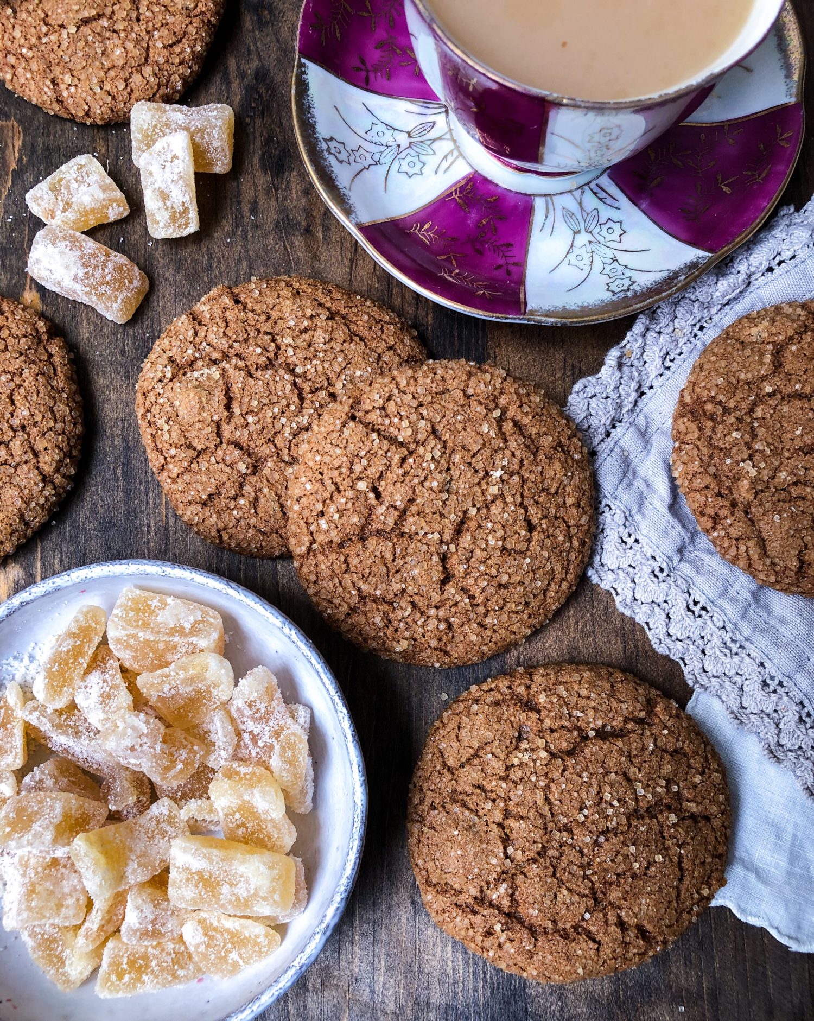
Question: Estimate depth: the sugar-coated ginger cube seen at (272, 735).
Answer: Close to 30.1 cm.

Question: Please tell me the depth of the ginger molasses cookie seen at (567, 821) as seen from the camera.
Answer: I'd say 31.4 cm.

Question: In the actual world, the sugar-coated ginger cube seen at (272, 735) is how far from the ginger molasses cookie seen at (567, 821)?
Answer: That's roughly 8.2 cm.

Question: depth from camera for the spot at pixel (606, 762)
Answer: 31.8 cm.

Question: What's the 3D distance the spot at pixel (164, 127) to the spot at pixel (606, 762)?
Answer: 21.5 cm or so.

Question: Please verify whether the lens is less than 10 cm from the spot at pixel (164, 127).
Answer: No.

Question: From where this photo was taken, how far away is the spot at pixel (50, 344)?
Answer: I'd estimate 33.9 cm.

